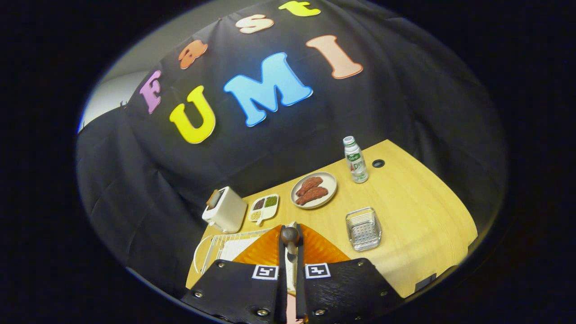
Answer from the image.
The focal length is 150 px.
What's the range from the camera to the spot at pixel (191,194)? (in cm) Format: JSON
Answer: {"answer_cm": 83.7}
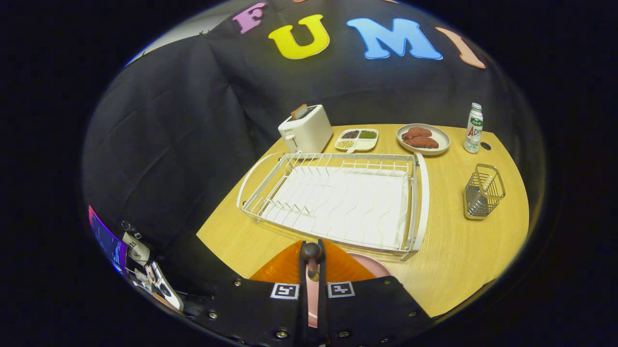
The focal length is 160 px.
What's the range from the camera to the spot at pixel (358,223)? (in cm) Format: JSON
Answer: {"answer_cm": 31.7}
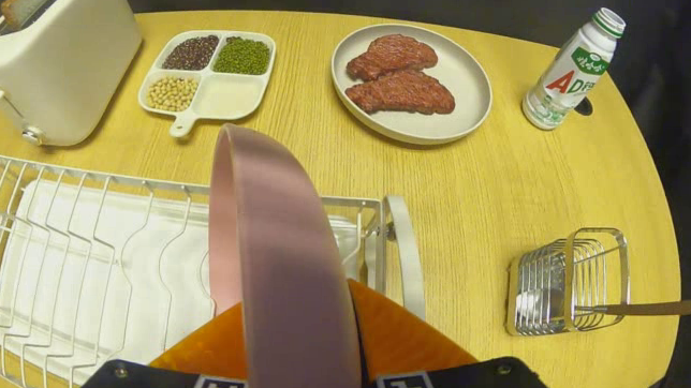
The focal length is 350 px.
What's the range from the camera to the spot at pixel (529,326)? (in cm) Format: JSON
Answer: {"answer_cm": 25.7}
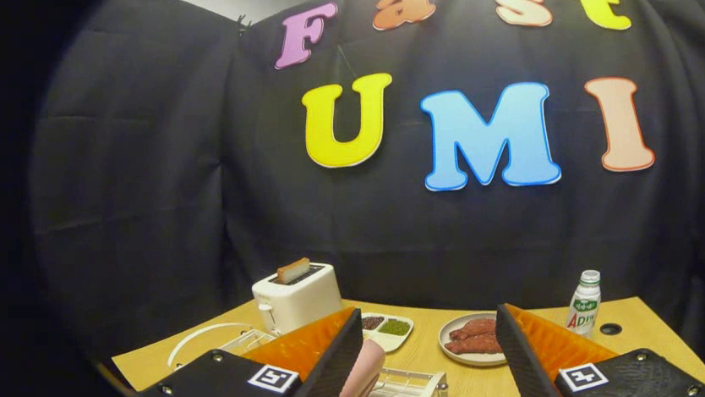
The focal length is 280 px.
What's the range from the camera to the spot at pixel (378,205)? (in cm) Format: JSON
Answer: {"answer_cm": 75.8}
